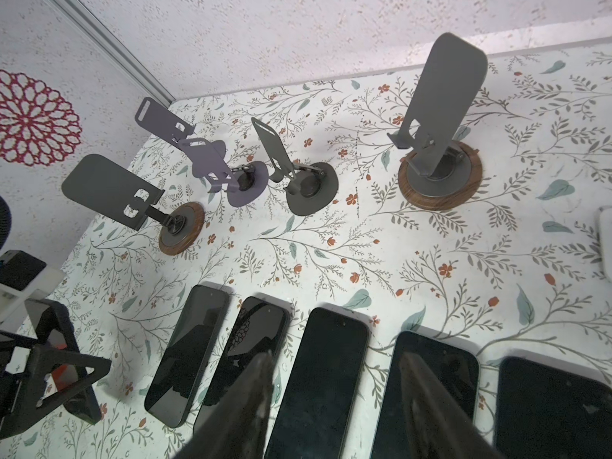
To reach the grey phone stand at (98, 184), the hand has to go left.
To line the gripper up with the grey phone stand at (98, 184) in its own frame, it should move 33.1cm left and 2.9cm down.
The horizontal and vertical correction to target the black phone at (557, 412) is 16.0cm right and 10.9cm down.
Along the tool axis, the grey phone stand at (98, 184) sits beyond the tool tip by 28.6cm.
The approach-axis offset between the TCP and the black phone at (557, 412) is 4.4cm.
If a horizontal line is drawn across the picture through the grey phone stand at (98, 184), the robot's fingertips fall below it.
